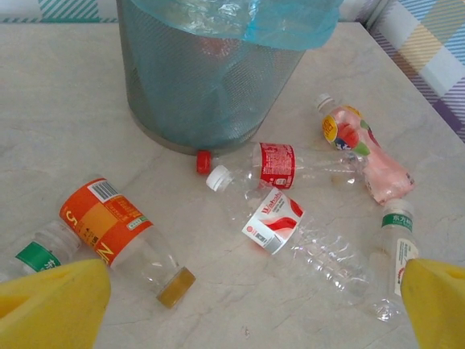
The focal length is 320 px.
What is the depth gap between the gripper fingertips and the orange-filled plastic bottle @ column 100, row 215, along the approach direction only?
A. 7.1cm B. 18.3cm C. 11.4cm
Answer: B
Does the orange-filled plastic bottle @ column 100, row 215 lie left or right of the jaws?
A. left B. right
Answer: A
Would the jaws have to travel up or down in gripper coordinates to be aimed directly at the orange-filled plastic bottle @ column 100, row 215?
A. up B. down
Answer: B
